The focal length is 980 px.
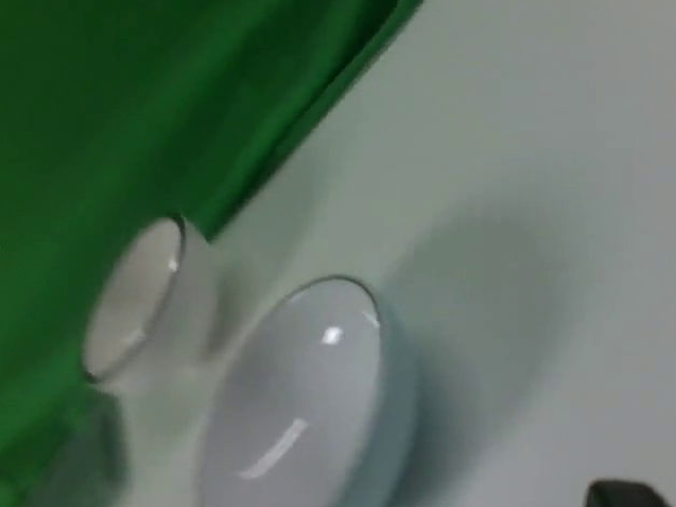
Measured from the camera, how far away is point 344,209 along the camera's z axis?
557mm

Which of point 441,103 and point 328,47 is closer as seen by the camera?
point 441,103

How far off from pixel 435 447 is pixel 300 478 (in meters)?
0.088

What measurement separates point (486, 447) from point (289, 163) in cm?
34.0

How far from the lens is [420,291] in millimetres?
450

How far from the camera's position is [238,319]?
59.7 centimetres

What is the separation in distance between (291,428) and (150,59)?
0.280 m

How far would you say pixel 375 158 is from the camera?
1.826 feet

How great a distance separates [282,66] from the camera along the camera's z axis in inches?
25.54

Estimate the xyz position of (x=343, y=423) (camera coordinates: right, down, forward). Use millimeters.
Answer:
(2, 77, 442)

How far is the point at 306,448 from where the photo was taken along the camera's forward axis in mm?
458

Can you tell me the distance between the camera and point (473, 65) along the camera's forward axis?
521 mm

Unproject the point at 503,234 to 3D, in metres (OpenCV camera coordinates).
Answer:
(0.071, -0.008, 0.421)

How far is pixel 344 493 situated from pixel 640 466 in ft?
0.373

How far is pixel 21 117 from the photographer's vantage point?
633mm

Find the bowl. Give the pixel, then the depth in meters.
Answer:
(302, 418), 0.467 meters

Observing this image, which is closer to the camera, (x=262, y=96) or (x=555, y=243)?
(x=555, y=243)

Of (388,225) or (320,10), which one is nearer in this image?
(388,225)
